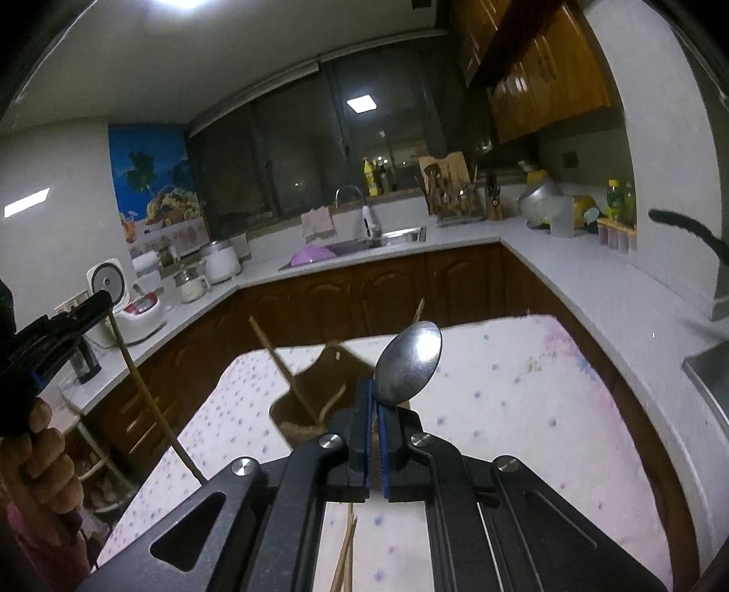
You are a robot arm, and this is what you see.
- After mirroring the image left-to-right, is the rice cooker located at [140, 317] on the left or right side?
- Right.
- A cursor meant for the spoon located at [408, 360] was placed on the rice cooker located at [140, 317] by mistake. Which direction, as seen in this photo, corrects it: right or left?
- Right.
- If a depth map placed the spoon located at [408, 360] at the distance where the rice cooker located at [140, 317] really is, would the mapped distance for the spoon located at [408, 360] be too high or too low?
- Too high.
